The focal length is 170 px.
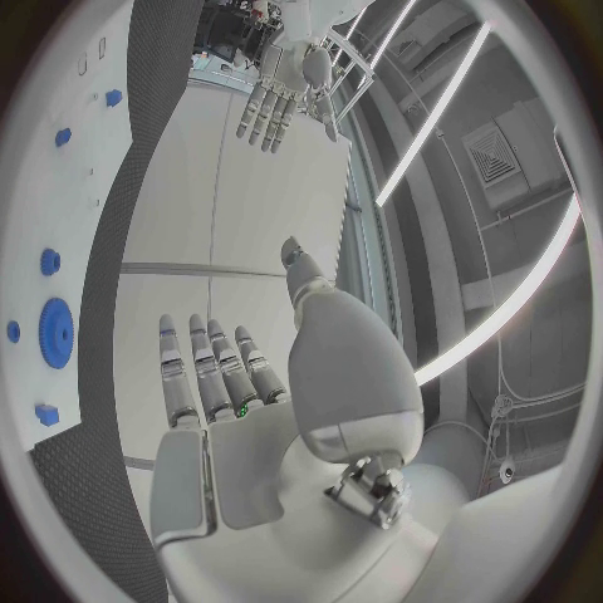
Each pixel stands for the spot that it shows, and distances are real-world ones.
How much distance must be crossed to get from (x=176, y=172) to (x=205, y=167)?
181 millimetres

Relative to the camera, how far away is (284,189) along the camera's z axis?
1.043 metres

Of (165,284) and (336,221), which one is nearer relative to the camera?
(165,284)

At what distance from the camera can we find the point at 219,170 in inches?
33.99

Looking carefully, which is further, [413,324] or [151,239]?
[413,324]

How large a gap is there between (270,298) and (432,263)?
1.937 meters

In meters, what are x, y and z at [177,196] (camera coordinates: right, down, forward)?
(-0.688, -0.488, 0.771)

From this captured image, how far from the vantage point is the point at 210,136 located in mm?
807

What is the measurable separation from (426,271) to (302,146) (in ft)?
5.876

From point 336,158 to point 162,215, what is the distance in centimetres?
128.0

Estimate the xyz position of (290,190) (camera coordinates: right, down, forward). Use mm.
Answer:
(-39, -607, 1063)

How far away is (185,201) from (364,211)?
2237 mm

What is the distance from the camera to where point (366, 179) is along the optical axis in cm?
217.1

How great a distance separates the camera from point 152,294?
70.9cm

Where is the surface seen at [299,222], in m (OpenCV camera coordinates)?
(0.021, -0.426, 1.105)

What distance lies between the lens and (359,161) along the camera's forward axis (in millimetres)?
2208

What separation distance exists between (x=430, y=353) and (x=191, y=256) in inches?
94.40

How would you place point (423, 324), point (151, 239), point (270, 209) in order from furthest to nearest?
point (423, 324)
point (270, 209)
point (151, 239)

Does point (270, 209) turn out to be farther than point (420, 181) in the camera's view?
No

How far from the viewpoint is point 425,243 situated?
1.739 meters

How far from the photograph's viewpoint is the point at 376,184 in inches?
81.01

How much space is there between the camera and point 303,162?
107.5cm

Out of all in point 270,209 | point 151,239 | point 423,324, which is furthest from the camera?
point 423,324
